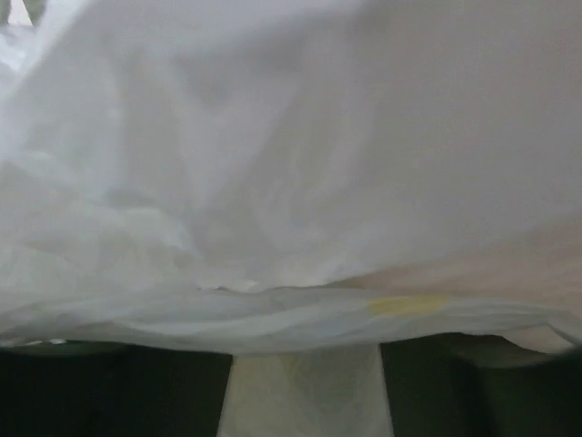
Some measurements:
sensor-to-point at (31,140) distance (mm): 192
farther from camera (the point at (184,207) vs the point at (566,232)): point at (184,207)
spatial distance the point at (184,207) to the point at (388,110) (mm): 92
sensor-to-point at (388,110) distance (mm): 152
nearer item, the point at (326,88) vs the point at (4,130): point at (326,88)
